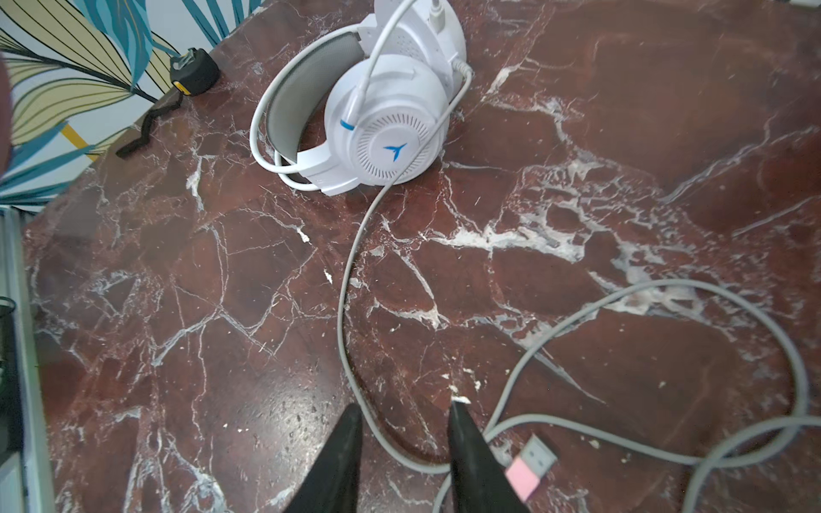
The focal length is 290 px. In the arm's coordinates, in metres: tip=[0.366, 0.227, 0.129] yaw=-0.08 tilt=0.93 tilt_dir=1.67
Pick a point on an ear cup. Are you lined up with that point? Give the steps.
Ear cup: pixel (406, 98)
Spot straight below the gripper: (439, 406)
Gap right in the image ≈ -0.001 m
Gap up in the image ≈ 0.175 m
Image right, in the arm's axes = (cos(yaw), sin(yaw)) = (cos(-0.08), sin(-0.08)) = (0.997, -0.080)
Image up, in the arm's axes = (-sin(yaw), cos(yaw)) = (0.080, 0.997)
Move = gap right × image right + gap up × image up = -0.001 × (0.997, -0.080) + 0.175 × (0.080, 0.997) = (0.013, 0.175) m
Target = tip + move = (0.366, 0.227) + (0.013, 0.175) = (0.379, 0.402) m
Length of the move = √(0.013² + 0.175²) = 0.175 m
Lined up (within 0.02 m)? 0.175 ≥ 0.02, so no
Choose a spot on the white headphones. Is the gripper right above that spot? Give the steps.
White headphones: pixel (383, 122)
Spot straight below the gripper: (439, 406)
Gap right in the image ≈ -0.018 m
Gap up in the image ≈ 0.168 m
Image right, in the arm's axes = (cos(yaw), sin(yaw)) = (cos(-0.08), sin(-0.08)) = (0.997, -0.080)
Image up, in the arm's axes = (-sin(yaw), cos(yaw)) = (0.080, 0.997)
Move = gap right × image right + gap up × image up = -0.018 × (0.997, -0.080) + 0.168 × (0.080, 0.997) = (-0.005, 0.169) m
Target = tip + move = (0.366, 0.227) + (-0.005, 0.169) = (0.361, 0.396) m
Length of the move = √((-0.005)² + 0.169²) = 0.169 m
Lined up (within 0.02 m)? 0.169 ≥ 0.02, so no
